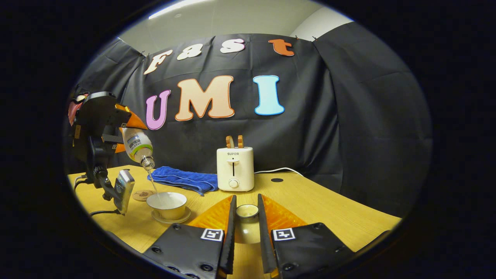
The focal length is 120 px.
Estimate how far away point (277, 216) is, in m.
0.090
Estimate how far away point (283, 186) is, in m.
0.462
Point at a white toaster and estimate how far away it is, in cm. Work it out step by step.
Location: (235, 158)
Opposite edges: (217, 170), (253, 168)
Span in pixels = √((253 − 217)² + (170 − 168)²) = 36 px
Real span ≈ 13.2 cm
Depth = focal length × real span ÷ span in pixels = 120 × 13.2 ÷ 36 = 44.0 cm
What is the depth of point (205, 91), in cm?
78.5
